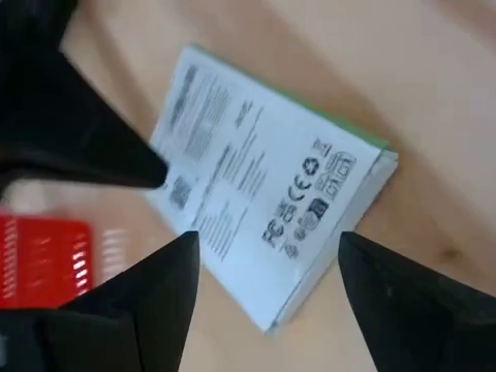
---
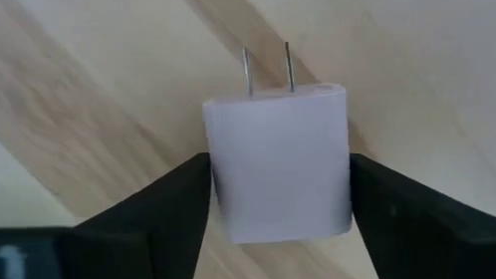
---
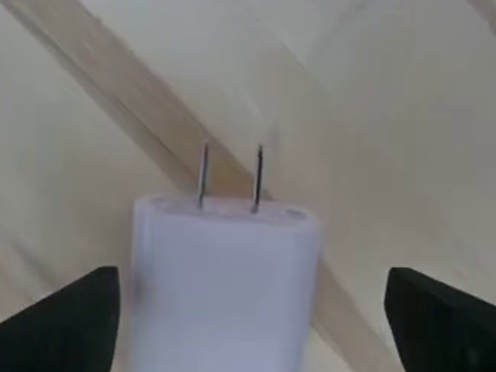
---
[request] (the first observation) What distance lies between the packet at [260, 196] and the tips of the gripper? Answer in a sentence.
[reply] Measured from the fingertips, the packet at [260, 196] is 4.6 cm away.
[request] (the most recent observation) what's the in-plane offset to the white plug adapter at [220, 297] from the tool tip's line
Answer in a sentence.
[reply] Aligning the claw with the white plug adapter at [220, 297] in the tool frame takes 0.8 cm to the left and 0.5 cm down.
